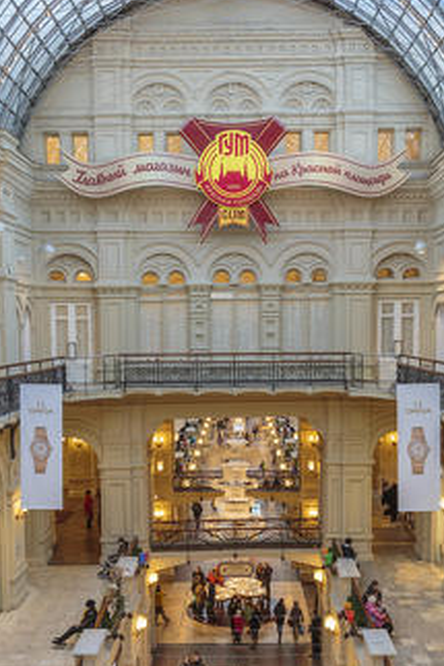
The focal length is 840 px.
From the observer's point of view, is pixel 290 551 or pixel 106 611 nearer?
pixel 106 611

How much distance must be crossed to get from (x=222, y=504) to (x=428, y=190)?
12758 mm

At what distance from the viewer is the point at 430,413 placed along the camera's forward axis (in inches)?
631

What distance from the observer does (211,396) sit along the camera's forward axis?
2671 centimetres

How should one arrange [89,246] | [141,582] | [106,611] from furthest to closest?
[89,246], [141,582], [106,611]

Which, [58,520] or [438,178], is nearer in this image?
[438,178]

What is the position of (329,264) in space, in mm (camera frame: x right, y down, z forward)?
(3562, -2226, 27983)

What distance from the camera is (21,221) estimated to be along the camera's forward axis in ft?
86.3

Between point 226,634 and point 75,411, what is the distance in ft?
28.3

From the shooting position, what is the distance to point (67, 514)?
106 ft

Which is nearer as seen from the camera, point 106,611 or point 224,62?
point 106,611

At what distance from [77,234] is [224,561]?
1252 centimetres

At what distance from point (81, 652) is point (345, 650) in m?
7.33

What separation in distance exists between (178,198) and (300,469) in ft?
38.2

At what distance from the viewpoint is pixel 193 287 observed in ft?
91.2

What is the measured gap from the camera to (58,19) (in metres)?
27.1

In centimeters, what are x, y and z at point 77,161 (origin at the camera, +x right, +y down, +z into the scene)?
(-450, -529, 2664)

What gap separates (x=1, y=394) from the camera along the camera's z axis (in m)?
18.4

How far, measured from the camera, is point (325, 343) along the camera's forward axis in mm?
27886

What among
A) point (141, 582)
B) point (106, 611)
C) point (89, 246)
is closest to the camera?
point (106, 611)

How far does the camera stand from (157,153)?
1035 inches

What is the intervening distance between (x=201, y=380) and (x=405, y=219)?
8854 mm

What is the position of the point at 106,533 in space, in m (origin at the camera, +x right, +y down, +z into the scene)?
(-3.69, 6.39, 26.24)
